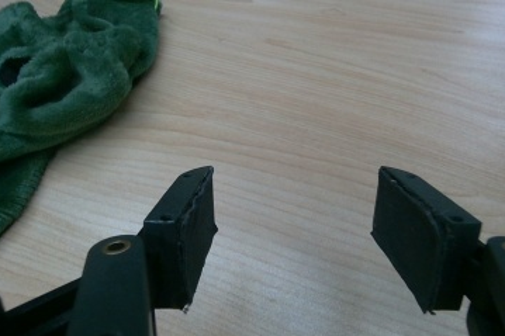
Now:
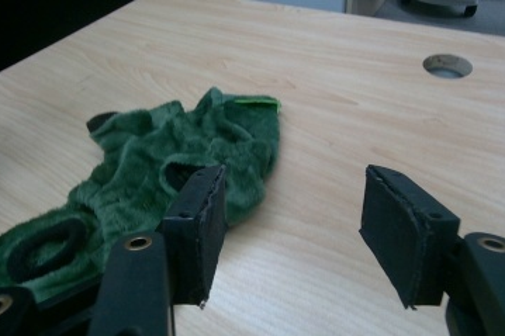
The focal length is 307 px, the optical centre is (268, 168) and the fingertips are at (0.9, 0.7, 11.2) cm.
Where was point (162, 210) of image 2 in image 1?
out of view
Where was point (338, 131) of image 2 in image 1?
[229, 27]
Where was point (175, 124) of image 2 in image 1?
[23, 28]
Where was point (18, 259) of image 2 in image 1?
out of view
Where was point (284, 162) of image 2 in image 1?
[165, 61]
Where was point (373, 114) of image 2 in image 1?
[268, 9]
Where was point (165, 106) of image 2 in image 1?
[8, 8]
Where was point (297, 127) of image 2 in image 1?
[182, 27]
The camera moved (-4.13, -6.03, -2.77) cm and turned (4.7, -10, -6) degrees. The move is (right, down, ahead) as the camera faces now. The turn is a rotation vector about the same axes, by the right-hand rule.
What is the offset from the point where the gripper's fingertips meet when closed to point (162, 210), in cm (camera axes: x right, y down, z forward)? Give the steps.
In image 1: out of view, so can't triangulate
Depth ≈ 22.6 cm
Right of the camera = (x - centre x) · depth / focal length = (162 - 268) · 22.6 / 307 = -7.8 cm
Down from the camera = (y - centre y) · depth / focal length = (210 - 168) · 22.6 / 307 = 3.1 cm
From the fingertips = (right, down, depth) - fingertips = (-7.8, 3.1, 22.6) - (0.9, 0.7, 11.2) = (-8.7, 2.4, 11.4) cm
Between the fingers? no
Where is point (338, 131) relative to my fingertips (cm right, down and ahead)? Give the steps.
In image 1: (229, 27)
Lens distortion: small
With the camera's turn undone = (229, 27) rotated by (-4.7, 10, 6) degrees = (296, 56)
Parallax in y = 56 - 131 = -75 px
Pixels from centre = 56 - 168 = -112 px
Depth = (focal length · move down - pixels from centre · move ahead) / parallax = (307 · (-6.03) - (-112) · (-2.77)) / (-75) = (-1851.21 - 310.24) / (-75) = -2161.45 / (-75) = 28.8 cm
Right of the camera = (x - centre x) · depth / focal length = (338 - 268) · 28.8 / 307 = 6.6 cm
Down from the camera = (y - centre y) · depth / focal length = (131 - 168) · 28.8 / 307 = -3.5 cm
From the fingertips = (right, down, depth) - fingertips = (6.6, -3.5, 28.8) - (0.9, 0.7, 11.2) = (5.7, -4.2, 17.6) cm
Between the fingers? no
